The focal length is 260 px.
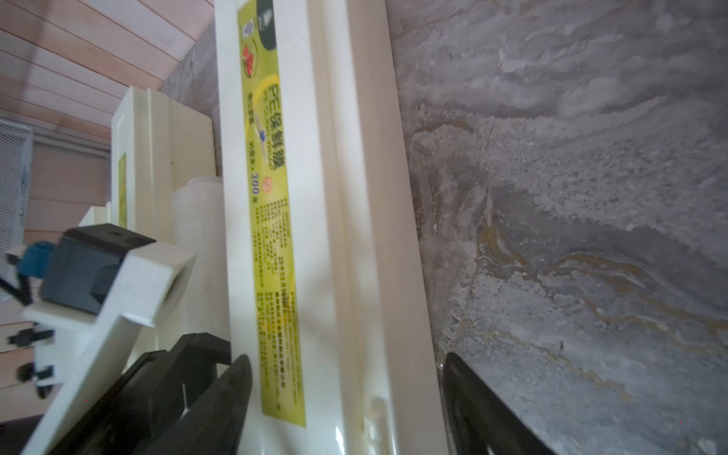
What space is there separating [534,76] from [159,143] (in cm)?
34.5

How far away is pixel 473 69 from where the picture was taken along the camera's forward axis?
0.167 meters

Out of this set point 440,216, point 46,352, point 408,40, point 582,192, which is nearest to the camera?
point 46,352

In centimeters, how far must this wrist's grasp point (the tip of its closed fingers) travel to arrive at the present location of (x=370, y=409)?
3.0

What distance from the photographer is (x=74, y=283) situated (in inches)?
4.18

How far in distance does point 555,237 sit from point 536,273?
2.1 centimetres

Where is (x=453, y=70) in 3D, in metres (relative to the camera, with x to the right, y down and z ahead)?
(0.072, -0.099, 0.175)

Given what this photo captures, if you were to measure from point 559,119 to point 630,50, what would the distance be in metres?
0.038

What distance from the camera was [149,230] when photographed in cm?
25.4

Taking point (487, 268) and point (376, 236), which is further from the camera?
point (487, 268)

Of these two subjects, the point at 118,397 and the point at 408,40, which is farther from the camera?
the point at 408,40

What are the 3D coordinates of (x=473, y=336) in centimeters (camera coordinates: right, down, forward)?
(7.7, 6.5, 15.8)

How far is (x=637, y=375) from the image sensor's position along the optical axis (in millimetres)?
118

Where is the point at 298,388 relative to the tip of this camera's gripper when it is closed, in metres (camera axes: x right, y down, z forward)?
(-0.023, 0.019, 0.021)

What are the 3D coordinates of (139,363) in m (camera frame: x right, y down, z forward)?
(-0.120, 0.074, 0.146)

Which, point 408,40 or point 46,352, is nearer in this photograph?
point 46,352

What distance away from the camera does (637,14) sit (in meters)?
0.126

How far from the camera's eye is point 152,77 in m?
0.512

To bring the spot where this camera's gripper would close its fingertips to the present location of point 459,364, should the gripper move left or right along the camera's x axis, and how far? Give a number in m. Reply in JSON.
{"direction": "right", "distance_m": 0.036}

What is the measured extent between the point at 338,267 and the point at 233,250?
0.067 metres

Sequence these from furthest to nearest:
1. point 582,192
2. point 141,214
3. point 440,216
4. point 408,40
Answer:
point 141,214, point 408,40, point 440,216, point 582,192

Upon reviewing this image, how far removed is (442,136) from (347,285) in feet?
0.398

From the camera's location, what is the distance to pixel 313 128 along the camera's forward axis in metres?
0.121

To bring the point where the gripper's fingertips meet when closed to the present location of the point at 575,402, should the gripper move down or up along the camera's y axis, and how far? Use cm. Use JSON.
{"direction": "down", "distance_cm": 3.4}

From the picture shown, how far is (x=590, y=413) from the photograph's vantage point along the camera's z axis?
0.127 m

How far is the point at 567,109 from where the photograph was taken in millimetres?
139

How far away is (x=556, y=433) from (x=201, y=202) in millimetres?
295
